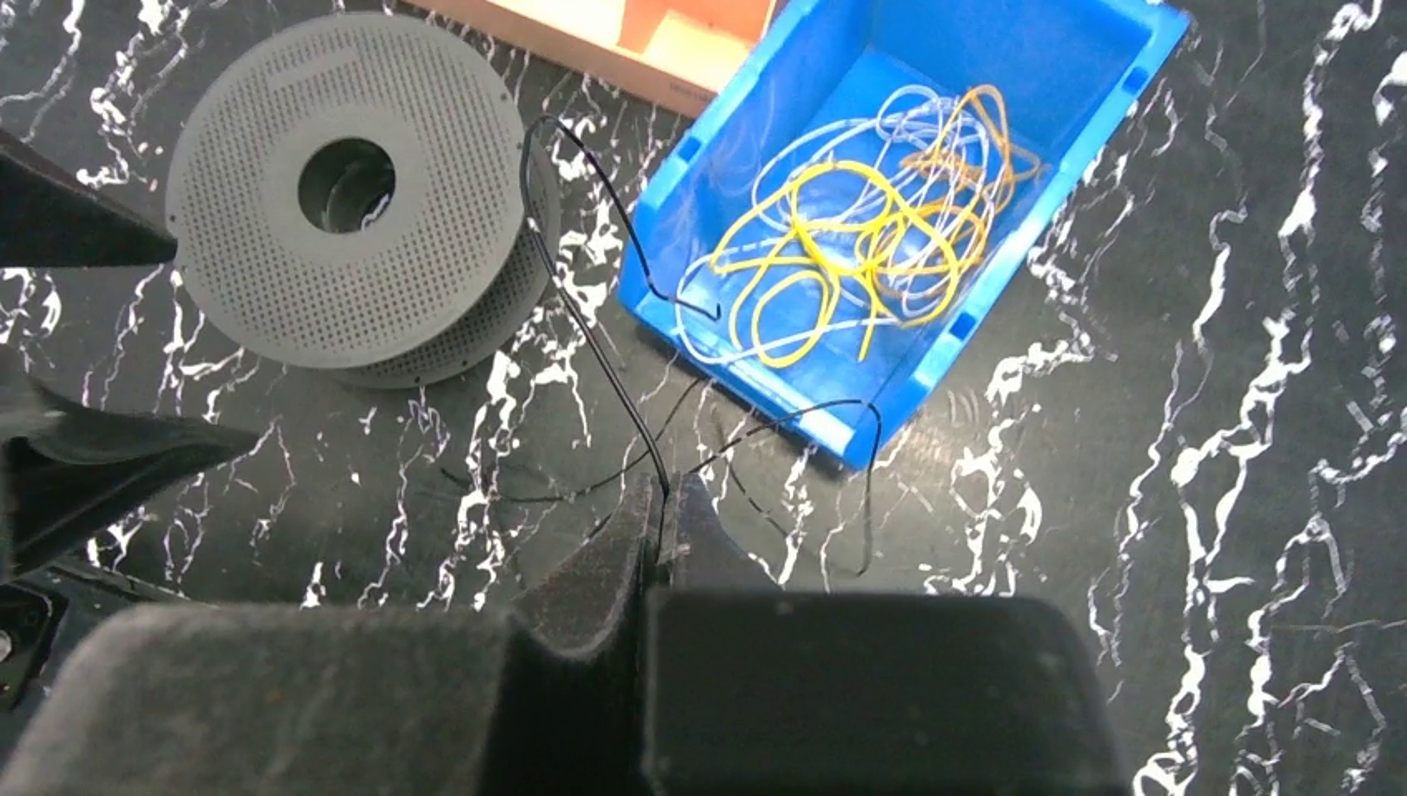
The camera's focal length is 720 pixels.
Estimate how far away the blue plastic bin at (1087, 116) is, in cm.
31.6
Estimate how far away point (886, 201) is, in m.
0.42
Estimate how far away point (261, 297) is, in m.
0.37
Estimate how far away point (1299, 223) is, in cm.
40.6
